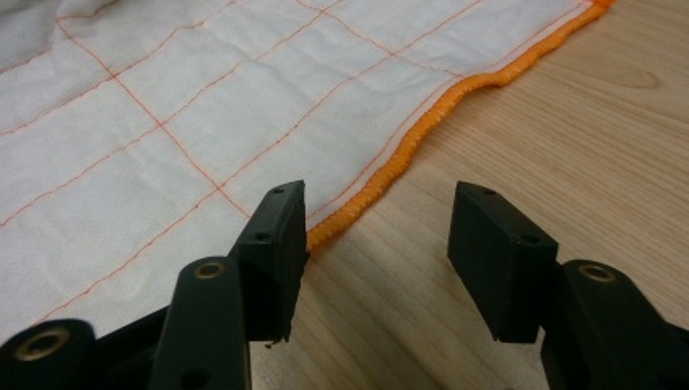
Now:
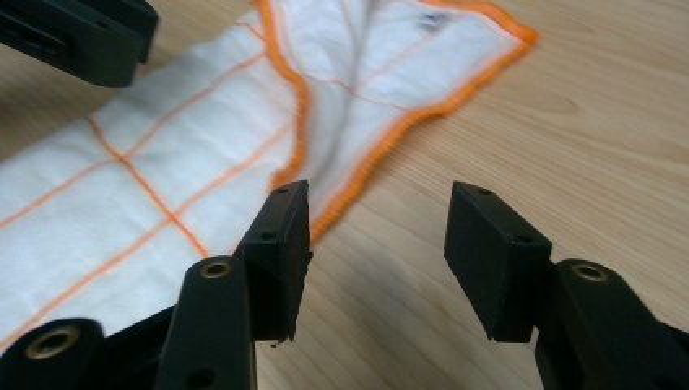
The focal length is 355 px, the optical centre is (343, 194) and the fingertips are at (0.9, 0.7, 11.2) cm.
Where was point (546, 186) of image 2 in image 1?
[620, 170]
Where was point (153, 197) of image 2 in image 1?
[196, 167]
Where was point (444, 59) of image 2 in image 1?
[503, 22]
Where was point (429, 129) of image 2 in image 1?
[484, 100]
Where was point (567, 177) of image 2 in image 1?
[645, 162]
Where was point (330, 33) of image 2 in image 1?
out of view
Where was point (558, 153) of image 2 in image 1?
[634, 134]
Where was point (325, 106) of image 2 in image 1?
[368, 69]
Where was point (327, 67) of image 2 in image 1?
[370, 27]
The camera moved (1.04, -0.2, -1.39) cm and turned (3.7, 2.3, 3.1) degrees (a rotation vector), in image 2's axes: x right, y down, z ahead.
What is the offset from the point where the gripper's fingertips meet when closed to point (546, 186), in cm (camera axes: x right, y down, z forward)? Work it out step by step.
Match in image 1: (620, 170)
Lens distortion: small
With the camera's turn undone = (620, 170) rotated by (-3.7, -2.3, -3.1) degrees = (596, 179)
Disparity in x = 596 - 546 = 50 px
Pixels from centre = 596 - 343 = 253 px
Depth = (focal length × move right - pixels from centre × move ahead) / disparity = (355 × 1.04 - 253 × (-1.39)) / 50 = (369.2 - (-351.67)) / 50 = 720.87 / 50 = 14.4 cm
Right of the camera = (x - centre x) × depth / focal length = (546 - 343) × 14.4 / 355 = 8.2 cm
Down from the camera = (y - centre y) × depth / focal length = (186 - 194) × 14.4 / 355 = -0.3 cm
From the fingertips = (right, down, depth) - fingertips = (8.2, -0.3, 14.4) - (0.9, 0.7, 11.2) = (7.3, -1.0, 3.2) cm
Between the fingers? no
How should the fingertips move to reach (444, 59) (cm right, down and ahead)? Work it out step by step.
Match in image 1: (503, 22)
Lens distortion: small
With the camera's turn undone = (503, 22) rotated by (-3.7, -2.3, -3.1) degrees = (473, 44)
Disparity in x = 473 - 444 = 29 px
Pixels from centre = 473 - 343 = 130 px
Depth = (focal length × move right - pixels from centre × move ahead) / disparity = (355 × 1.04 - 130 × (-1.39)) / 29 = (369.2 - (-180.7)) / 29 = 549.9 / 29 = 19.0 cm
Right of the camera = (x - centre x) × depth / focal length = (444 - 343) × 19.0 / 355 = 5.4 cm
Down from the camera = (y - centre y) × depth / focal length = (59 - 194) × 19.0 / 355 = -7.2 cm
From the fingertips = (right, down, depth) - fingertips = (5.4, -7.2, 19.0) - (0.9, 0.7, 11.2) = (4.5, -7.9, 7.8) cm
Between the fingers? no
